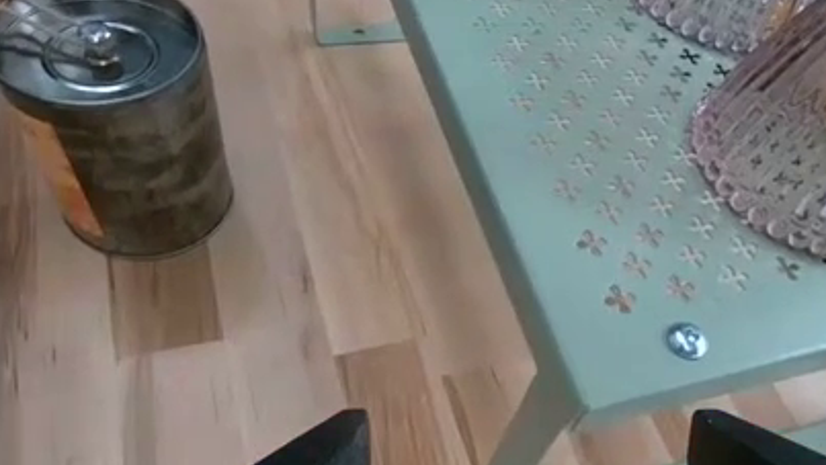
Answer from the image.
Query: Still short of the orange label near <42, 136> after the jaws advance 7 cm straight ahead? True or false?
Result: true
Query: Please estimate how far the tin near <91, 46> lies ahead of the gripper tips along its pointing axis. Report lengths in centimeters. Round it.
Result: 17
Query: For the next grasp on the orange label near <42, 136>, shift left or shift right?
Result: left
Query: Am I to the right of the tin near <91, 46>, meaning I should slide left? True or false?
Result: true
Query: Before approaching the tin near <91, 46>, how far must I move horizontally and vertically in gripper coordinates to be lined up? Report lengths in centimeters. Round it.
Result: left: 16 and up: 7
